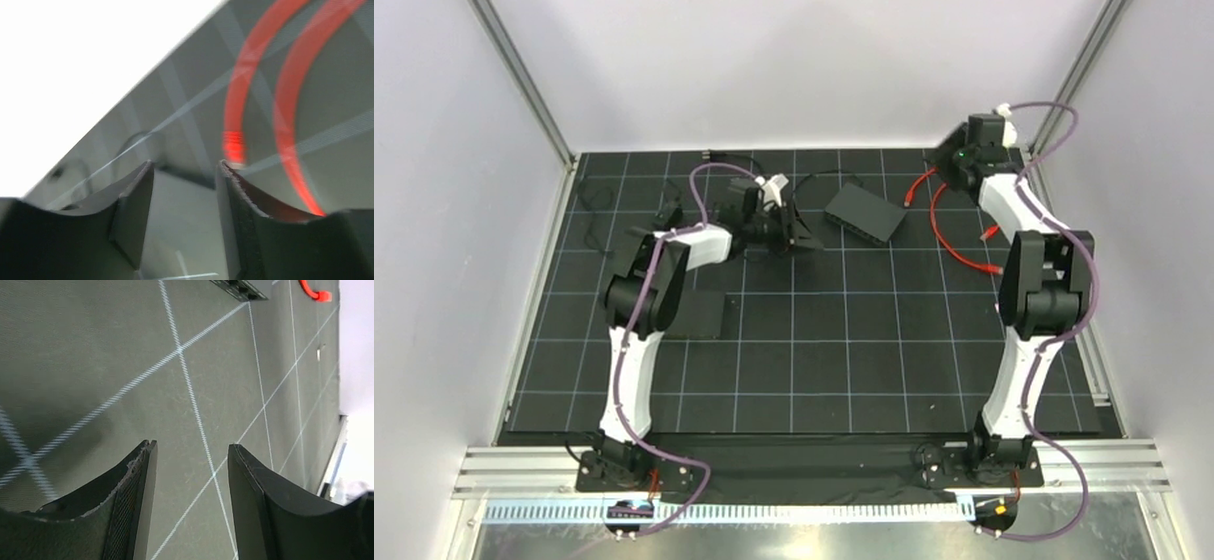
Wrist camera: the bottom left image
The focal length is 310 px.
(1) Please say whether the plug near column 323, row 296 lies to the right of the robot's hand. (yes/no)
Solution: yes
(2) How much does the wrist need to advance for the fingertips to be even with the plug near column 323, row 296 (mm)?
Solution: 307
